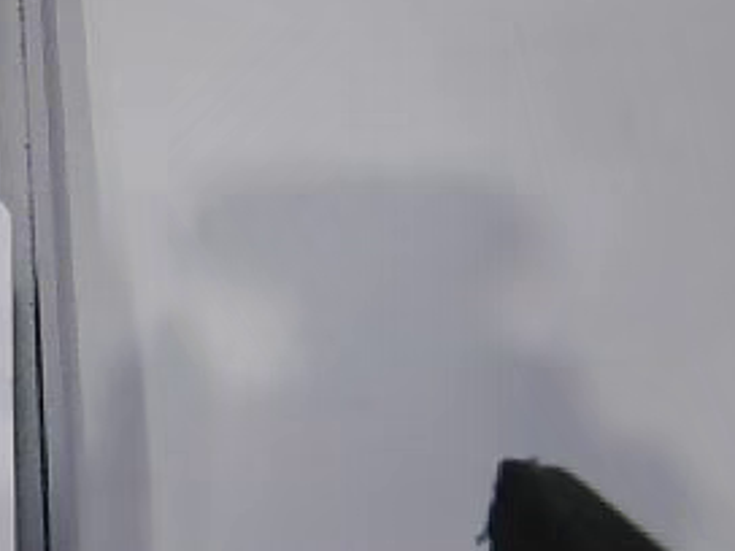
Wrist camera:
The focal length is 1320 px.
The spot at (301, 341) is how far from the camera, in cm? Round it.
37
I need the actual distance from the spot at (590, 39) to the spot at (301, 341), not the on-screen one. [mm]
165
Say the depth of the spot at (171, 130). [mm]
412
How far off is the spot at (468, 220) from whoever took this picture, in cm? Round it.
41
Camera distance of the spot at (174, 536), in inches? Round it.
13
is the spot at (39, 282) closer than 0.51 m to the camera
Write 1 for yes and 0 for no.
1
